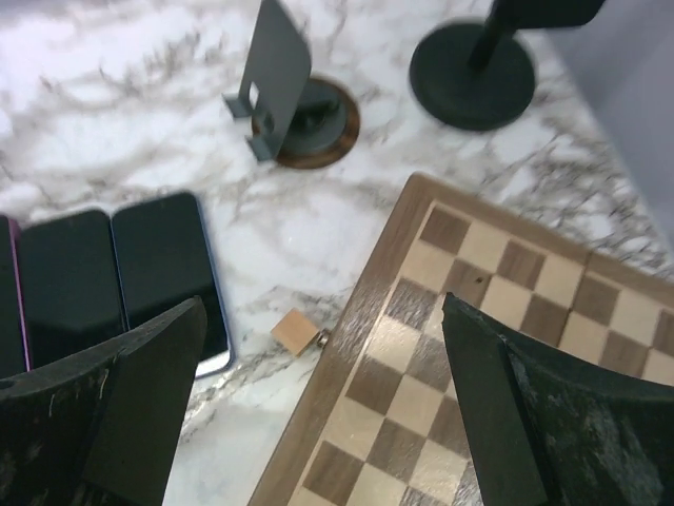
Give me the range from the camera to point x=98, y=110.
It's about 14.3 inches away.
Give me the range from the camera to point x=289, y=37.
It's about 10.2 inches away.
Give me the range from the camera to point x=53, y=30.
It's about 15.3 inches away.
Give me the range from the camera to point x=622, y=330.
It's about 11.3 inches away.
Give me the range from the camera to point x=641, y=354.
It's about 11.2 inches away.
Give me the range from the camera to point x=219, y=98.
It's about 14.5 inches away.
